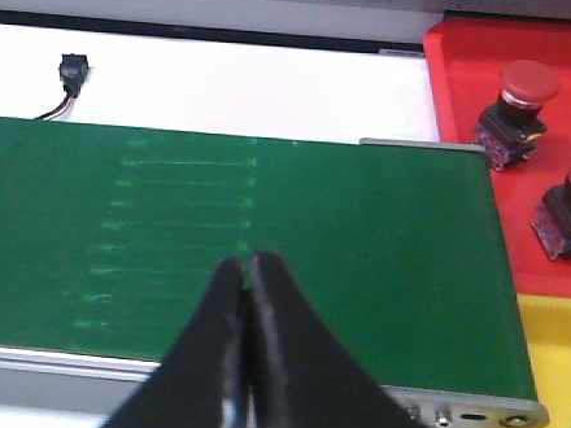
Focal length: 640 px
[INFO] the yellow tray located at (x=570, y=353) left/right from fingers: right: 184 mm
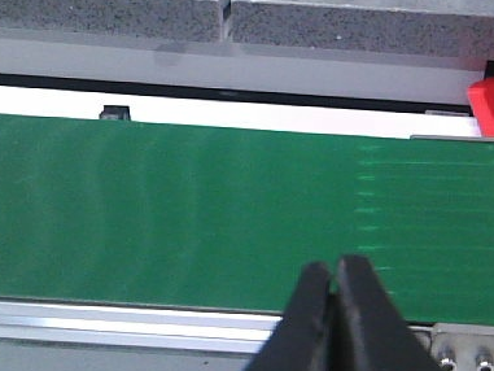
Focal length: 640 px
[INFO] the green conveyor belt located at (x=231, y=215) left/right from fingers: left: 51 mm
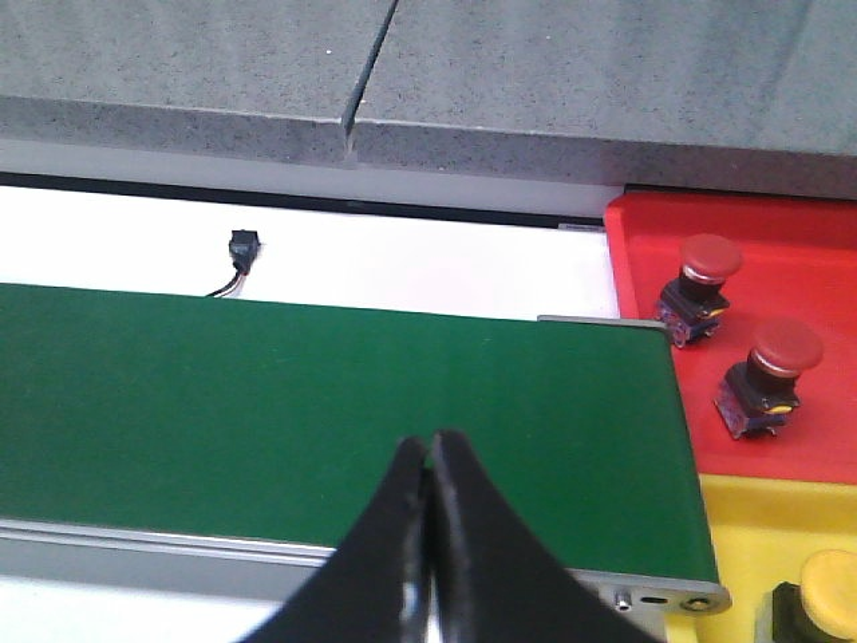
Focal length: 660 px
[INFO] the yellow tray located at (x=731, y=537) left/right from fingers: right: 168 mm
